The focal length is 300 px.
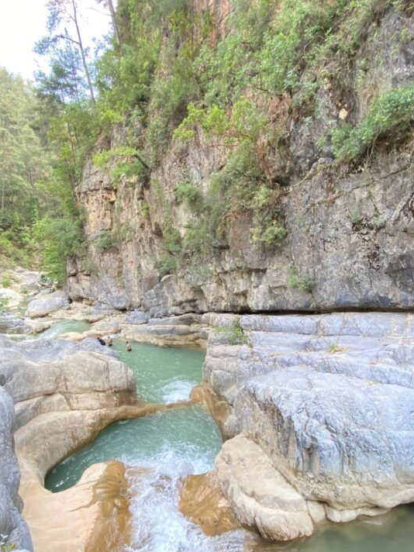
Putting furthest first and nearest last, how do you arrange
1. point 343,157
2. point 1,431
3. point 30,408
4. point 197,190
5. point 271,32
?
1. point 197,190
2. point 271,32
3. point 343,157
4. point 30,408
5. point 1,431

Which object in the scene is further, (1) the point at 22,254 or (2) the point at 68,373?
(1) the point at 22,254

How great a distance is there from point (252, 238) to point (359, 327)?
13.9ft

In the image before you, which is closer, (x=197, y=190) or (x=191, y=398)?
(x=191, y=398)

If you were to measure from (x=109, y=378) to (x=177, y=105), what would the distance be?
1191cm

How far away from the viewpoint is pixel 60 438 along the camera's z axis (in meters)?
5.93

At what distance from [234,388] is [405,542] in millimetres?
4003

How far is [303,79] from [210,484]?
8.90 meters

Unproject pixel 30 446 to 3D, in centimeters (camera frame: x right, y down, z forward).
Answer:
(-354, 344, 544)

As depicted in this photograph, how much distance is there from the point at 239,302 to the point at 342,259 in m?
4.50

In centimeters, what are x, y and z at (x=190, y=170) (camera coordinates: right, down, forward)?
(-75, -419, 1337)

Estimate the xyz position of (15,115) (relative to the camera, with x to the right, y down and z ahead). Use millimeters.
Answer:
(-29404, -23925, 48958)

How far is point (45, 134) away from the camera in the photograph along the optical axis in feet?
85.1

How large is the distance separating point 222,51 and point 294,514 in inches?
510

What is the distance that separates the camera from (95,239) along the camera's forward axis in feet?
69.4

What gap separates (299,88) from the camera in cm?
807

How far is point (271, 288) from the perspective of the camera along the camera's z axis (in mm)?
9299

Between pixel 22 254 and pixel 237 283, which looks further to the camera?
pixel 22 254

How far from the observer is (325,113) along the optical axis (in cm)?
756

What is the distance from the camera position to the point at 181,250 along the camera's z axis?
47.7ft

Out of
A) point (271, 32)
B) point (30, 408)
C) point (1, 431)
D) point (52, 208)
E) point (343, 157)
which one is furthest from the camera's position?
point (52, 208)

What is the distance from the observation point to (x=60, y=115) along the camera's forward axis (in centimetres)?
2324

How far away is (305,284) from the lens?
8074 mm
